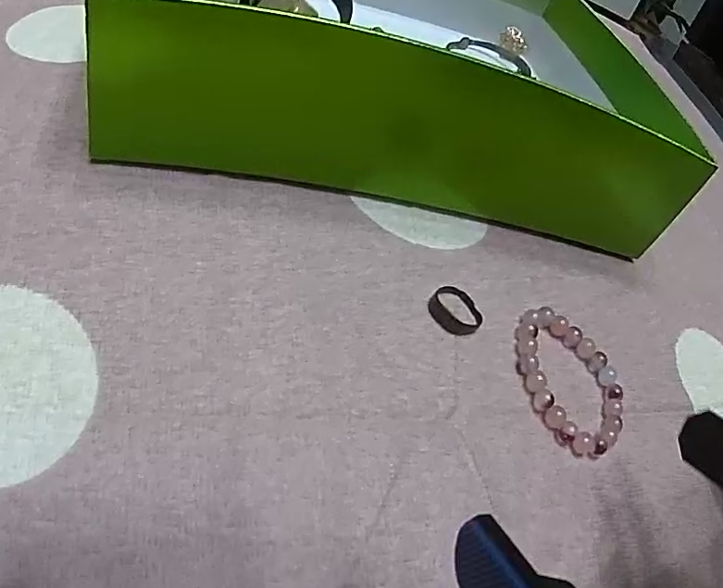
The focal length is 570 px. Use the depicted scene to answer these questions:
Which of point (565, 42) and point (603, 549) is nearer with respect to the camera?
point (603, 549)

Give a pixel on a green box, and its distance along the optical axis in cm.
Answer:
(372,141), 21.2 cm

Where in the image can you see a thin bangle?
[492,53]

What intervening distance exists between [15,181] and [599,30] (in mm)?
341

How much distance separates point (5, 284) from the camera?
157 millimetres

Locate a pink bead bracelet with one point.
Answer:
(571, 381)

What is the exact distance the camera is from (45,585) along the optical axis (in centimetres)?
11.2

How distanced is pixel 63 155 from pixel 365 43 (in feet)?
0.402

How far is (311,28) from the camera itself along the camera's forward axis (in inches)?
6.68

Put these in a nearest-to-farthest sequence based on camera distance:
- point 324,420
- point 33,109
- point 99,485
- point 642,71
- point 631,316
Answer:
point 99,485 < point 324,420 < point 33,109 < point 631,316 < point 642,71

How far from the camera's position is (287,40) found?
0.172m

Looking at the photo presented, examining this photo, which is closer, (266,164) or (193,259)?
(193,259)

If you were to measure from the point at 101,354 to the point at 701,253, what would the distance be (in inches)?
14.30

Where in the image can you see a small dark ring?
(455,309)

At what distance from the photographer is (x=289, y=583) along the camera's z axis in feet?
0.449

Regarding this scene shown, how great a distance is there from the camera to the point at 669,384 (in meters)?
0.244

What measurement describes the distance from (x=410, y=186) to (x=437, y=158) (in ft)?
0.058

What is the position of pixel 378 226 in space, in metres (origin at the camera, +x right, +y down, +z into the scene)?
(0.007, -0.027, 0.228)

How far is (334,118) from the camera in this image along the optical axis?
0.200 meters

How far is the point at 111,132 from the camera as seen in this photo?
190 millimetres

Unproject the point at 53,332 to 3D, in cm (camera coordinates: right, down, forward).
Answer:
(-9.2, 1.1, 15.3)
